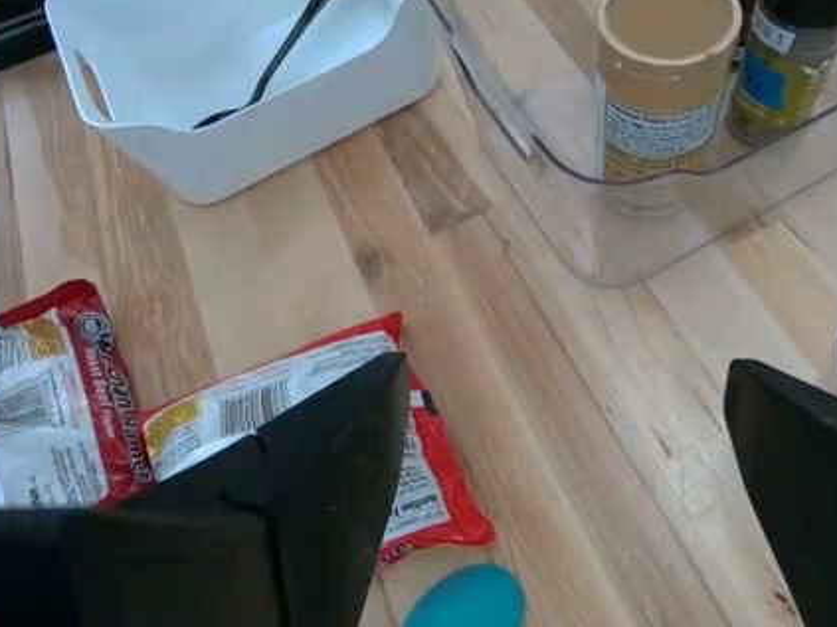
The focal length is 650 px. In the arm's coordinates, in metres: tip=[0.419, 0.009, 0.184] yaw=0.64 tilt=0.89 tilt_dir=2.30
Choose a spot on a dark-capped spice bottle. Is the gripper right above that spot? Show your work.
Dark-capped spice bottle: pixel (788, 22)
Going straight down, the gripper lands at: (585, 543)
Error right in the picture ≈ 0.105 m
Error up in the picture ≈ 0.206 m
Picture right, in the arm's axes = (cos(yaw), sin(yaw)) = (cos(0.64), sin(0.64)) = (0.802, 0.597)
Picture up, in the arm's axes = (-sin(yaw), cos(yaw)) = (-0.597, 0.802)
Move = error right × picture right + error up × picture up = 0.105 × (0.802, 0.597) + 0.206 × (-0.597, 0.802) = (-0.039, 0.228) m
Goal = tip + move = (0.419, 0.009) + (-0.039, 0.228) = (0.380, 0.237) m
Length of the move = √((-0.039)² + 0.228²) = 0.231 m
Lined up (within 0.02 m)? 0.231 ≥ 0.02, so no
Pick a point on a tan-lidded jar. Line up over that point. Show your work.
Tan-lidded jar: pixel (667, 42)
Going straight down, the gripper lands at: (585, 543)
Error right in the picture ≈ 0.048 m
Error up in the picture ≈ 0.186 m
Picture right, in the arm's axes = (cos(yaw), sin(yaw)) = (cos(0.64), sin(0.64)) = (0.802, 0.597)
Picture up, in the arm's axes = (-sin(yaw), cos(yaw)) = (-0.597, 0.802)
Move = error right × picture right + error up × picture up = 0.048 × (0.802, 0.597) + 0.186 × (-0.597, 0.802) = (-0.073, 0.178) m
Goal = tip + move = (0.419, 0.009) + (-0.073, 0.178) = (0.346, 0.187) m
Length of the move = √((-0.073)² + 0.178²) = 0.192 m
Lined up before the move (within 0.02 m)? 0.192 ≥ 0.02, so no
